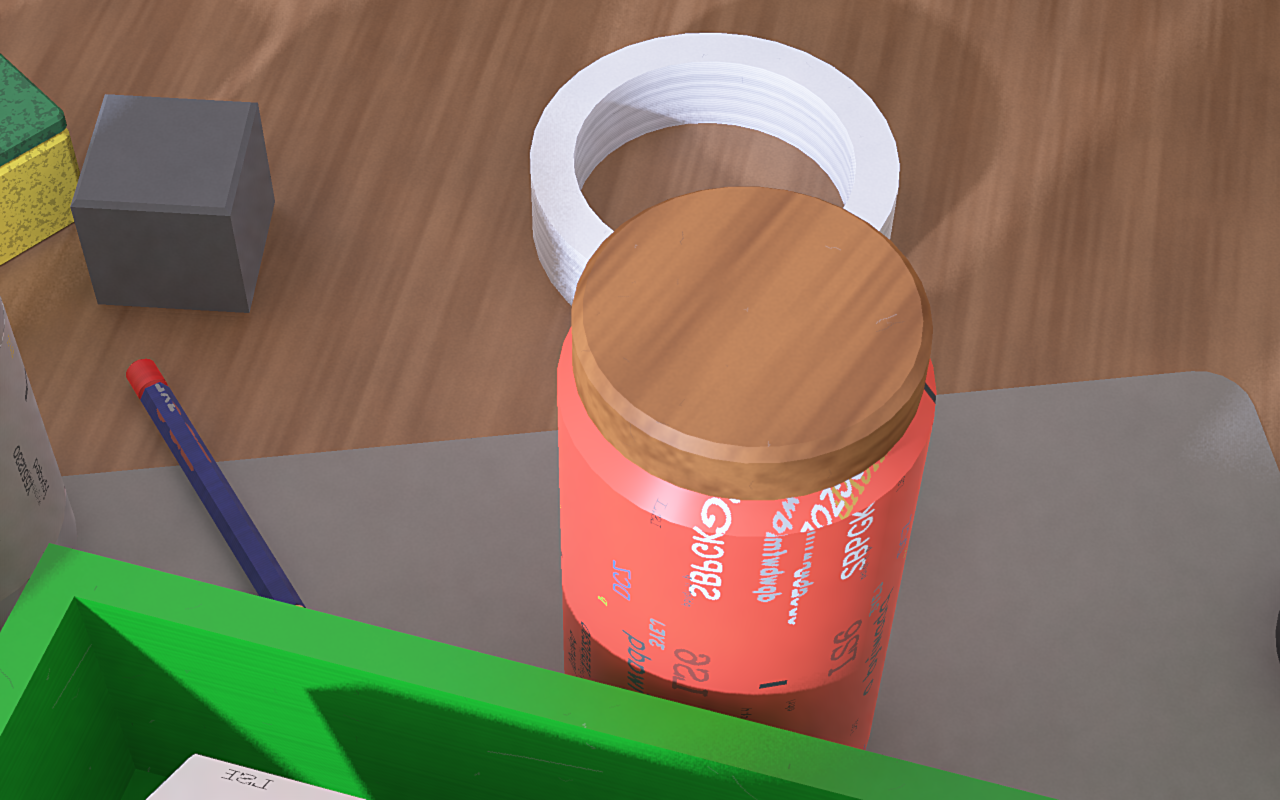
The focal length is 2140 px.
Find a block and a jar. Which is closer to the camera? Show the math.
Block: pixel (175, 203), depth ~ 54.0 cm
Jar: pixel (742, 457), depth ~ 36.5 cm
Comparison: 36.5 < 54.0
Answer: jar
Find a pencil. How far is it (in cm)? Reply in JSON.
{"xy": [210, 484], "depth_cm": 52.7}
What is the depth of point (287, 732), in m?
0.448
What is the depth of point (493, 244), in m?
0.588
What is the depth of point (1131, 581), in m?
0.523
